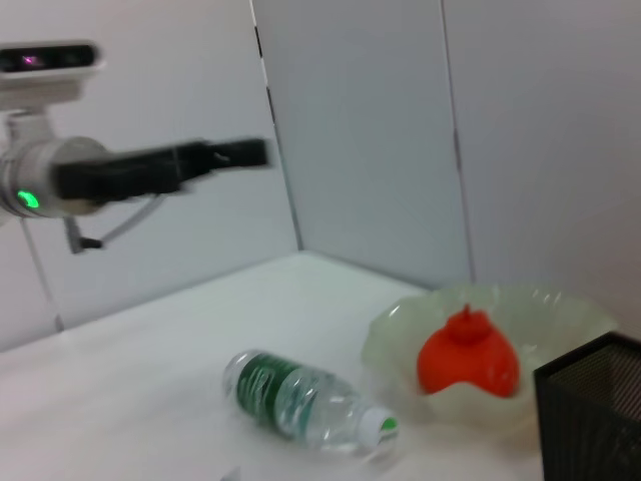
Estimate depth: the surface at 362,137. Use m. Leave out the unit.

0.825

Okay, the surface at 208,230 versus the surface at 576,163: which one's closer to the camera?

surface at 576,163

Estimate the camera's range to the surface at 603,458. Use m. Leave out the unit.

0.339

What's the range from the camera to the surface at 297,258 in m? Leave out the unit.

1.036

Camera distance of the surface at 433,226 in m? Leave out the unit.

0.759

